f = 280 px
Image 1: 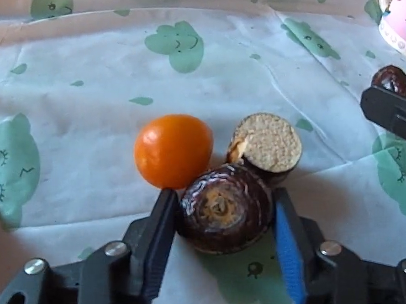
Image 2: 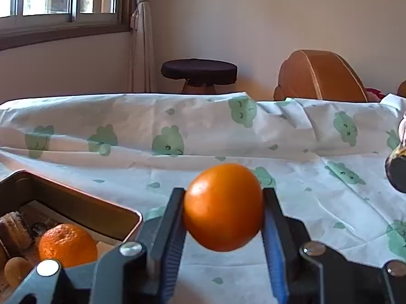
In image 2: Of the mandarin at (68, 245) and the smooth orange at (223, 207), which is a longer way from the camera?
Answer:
The mandarin.
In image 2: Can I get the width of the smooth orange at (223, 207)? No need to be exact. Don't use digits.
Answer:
Thirty-one millimetres.
